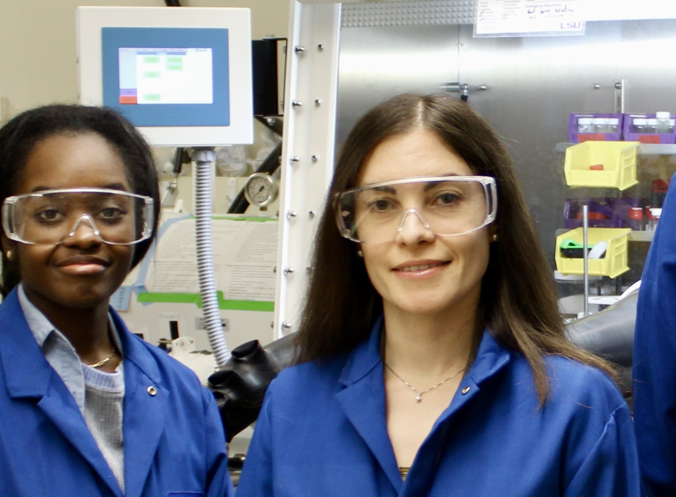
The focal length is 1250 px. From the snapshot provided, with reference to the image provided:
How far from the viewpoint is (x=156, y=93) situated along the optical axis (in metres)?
2.76

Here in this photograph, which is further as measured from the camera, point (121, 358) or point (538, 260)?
point (121, 358)

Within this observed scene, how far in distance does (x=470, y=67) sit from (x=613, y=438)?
1822mm

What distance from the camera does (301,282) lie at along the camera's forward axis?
2814 millimetres

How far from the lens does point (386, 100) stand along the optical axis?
1.46 m

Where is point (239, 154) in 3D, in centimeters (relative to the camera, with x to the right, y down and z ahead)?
(-25, -24, 332)

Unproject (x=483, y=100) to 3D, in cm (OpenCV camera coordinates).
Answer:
(34, -34, 294)

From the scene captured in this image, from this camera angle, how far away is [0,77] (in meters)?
3.76

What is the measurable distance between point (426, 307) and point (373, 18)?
1.75 m

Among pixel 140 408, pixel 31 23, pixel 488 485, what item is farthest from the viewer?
pixel 31 23

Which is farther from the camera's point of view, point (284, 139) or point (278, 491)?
point (284, 139)

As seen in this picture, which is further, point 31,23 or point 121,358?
point 31,23

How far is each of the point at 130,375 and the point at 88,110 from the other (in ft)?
1.15

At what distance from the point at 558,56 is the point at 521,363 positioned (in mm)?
1716

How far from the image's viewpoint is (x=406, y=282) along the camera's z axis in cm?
129

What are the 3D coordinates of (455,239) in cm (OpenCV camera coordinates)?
(12, -1, 129)

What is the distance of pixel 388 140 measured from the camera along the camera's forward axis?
4.38ft

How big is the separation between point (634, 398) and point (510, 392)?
0.35m

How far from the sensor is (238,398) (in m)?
2.12

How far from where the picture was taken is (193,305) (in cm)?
324

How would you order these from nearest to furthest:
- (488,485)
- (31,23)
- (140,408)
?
(488,485)
(140,408)
(31,23)

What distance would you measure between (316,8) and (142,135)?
1.11 meters

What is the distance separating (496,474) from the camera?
1.22 meters
